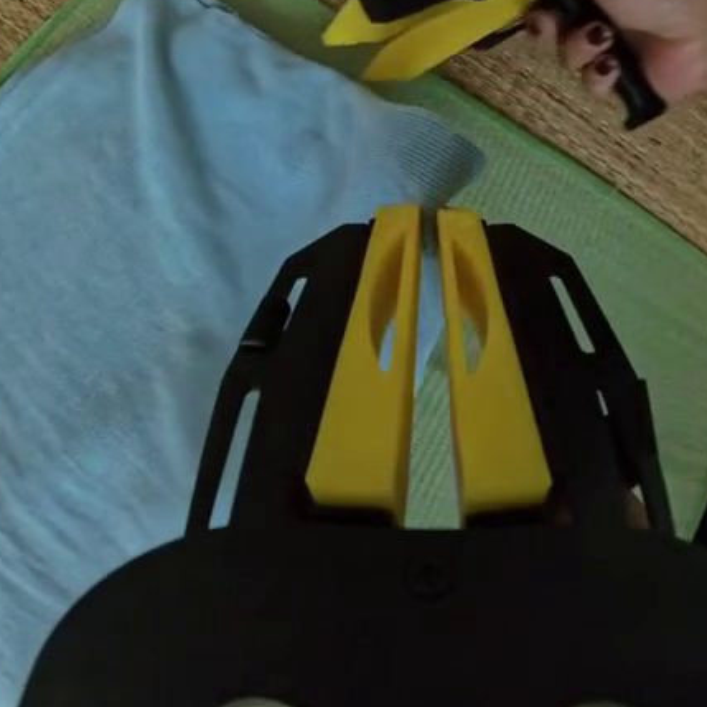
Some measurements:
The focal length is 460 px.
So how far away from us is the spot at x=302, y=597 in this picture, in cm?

roughly 5.6 cm

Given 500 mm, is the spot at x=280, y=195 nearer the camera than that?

yep

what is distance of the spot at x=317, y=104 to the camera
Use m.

roughly 0.274 m

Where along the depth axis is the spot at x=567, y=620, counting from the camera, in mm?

roughly 49 mm

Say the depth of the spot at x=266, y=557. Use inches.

roughly 2.3 in

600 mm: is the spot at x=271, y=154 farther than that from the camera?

nope

